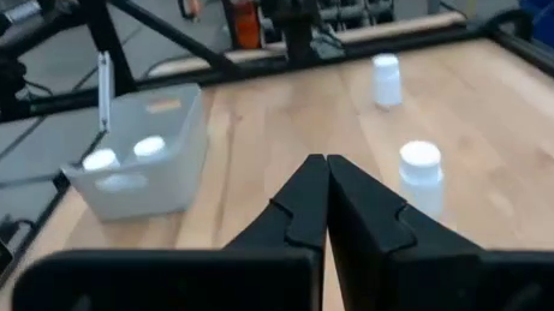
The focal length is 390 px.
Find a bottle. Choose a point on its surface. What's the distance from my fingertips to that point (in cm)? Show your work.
Where the fingertips would meet: at (322, 169), depth ≈ 10.9 cm
Bottle: at (421, 172), depth ≈ 36.4 cm
Forward = object depth − fingertip depth = 36.4 − 10.9 = 25.5 cm
Right of the fingertips ≈ 11.7 cm
Down from the fingertips ≈ 4.7 cm
Total distance = √(forward² + right² + down²) = √(25.5² + 11.7² + 4.7²) = 28.4 cm
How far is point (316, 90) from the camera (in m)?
0.694
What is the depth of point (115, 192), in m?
0.447
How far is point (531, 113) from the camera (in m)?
0.521
